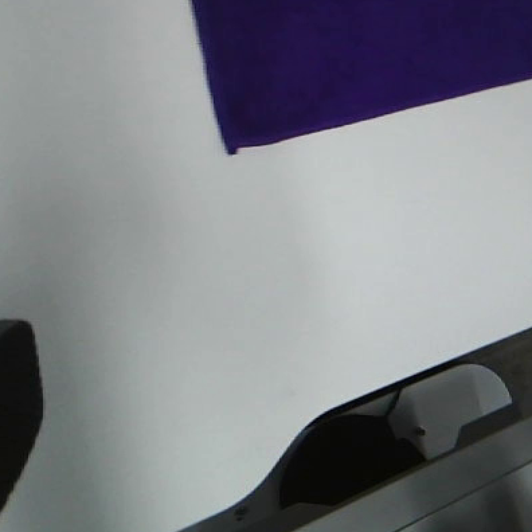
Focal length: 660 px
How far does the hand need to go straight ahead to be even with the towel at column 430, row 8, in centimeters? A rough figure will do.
about 26 centimeters

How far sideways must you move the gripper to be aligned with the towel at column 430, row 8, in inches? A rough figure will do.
right: 3 inches

